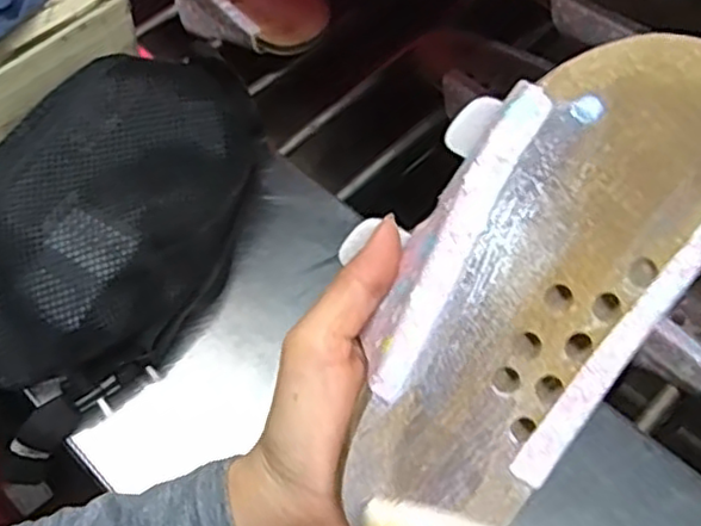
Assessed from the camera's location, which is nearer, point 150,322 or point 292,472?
point 292,472

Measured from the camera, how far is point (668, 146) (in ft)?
0.903

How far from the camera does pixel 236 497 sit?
10.82 inches

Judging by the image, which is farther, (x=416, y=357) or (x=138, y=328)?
(x=138, y=328)

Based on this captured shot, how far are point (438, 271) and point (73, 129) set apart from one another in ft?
0.891

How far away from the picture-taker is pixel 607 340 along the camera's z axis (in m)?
0.271

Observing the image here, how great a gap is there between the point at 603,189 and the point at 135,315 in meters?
0.275

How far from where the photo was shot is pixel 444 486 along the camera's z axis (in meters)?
0.264

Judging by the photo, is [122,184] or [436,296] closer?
[436,296]

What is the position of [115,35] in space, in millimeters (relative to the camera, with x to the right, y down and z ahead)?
(-164, -159, 525)

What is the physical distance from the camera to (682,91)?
275 mm

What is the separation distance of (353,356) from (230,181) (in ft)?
0.713

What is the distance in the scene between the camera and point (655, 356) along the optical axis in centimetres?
52.1

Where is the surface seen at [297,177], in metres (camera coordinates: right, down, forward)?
(-0.040, -0.063, 0.566)

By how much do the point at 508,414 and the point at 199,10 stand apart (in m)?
0.530

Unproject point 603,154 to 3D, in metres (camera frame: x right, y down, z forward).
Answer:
(0.084, -0.036, 0.272)

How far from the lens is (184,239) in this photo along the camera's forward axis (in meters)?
0.456

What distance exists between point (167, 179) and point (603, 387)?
0.277m

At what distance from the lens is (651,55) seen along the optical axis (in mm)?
273

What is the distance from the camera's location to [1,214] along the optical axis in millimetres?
416

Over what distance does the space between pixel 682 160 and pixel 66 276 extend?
31.0cm
